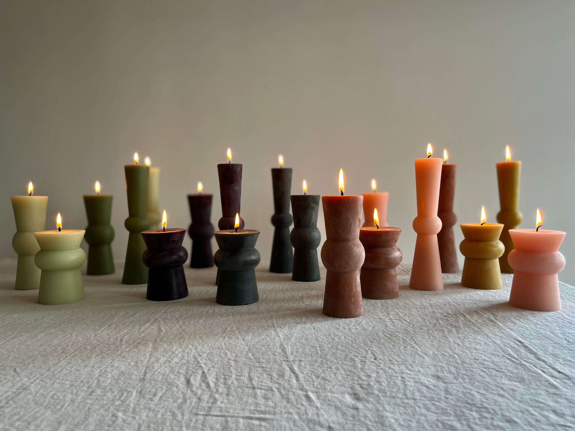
depth of the spot at (256, 68)
Measure in mm. -> Maybe 1105mm.
whats closer to the camera the dark green candle at (135, 224) or the candle at (342, 254) -> Pretty sure it's the candle.
Determine the distance from the tall candle at (426, 226) to the dark green candle at (135, 224). Measure in mm. -> That's roughly 457mm.
Give the 3D distance separating the candle at (342, 254) and the lit candle at (26, 238). Measure in mm. -> approx 496mm
What is the distance between the camera and the tall candle at (426, 226) in mm? -> 807mm or so.
Determine whether the spot at (7, 224) is positioned farther from the camera than the lit candle at (26, 238). -> yes
